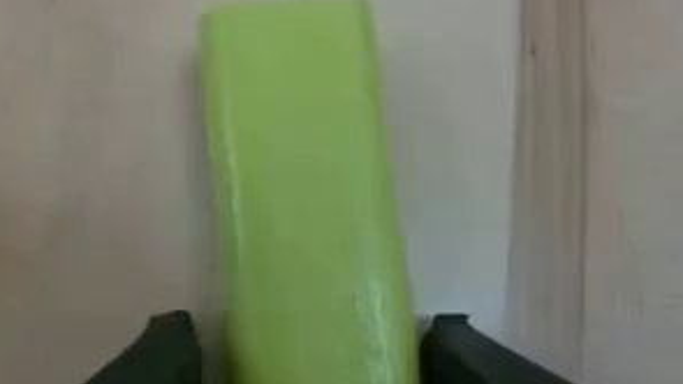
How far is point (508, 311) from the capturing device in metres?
0.10

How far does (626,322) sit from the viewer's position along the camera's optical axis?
0.10 metres

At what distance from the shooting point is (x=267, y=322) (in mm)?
87

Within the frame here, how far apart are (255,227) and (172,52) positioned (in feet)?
0.09

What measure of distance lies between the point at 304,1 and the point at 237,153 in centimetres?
2.2

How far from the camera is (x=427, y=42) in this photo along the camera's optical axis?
105 mm

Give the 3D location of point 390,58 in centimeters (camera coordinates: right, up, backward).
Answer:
(0.6, 1.8, -10.3)

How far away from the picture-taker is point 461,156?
0.337 ft

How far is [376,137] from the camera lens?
0.09 metres

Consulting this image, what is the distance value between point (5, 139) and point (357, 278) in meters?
0.05

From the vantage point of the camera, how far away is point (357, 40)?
0.312ft

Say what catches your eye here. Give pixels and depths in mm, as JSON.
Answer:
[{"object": "flat yellow-green rectangular block", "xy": [306, 368], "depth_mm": 87}]

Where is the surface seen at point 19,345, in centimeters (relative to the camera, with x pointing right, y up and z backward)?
(-3.9, -1.9, -8.7)

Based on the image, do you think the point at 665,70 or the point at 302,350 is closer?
the point at 302,350

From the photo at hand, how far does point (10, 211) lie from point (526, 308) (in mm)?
67

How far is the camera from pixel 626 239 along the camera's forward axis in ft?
0.34
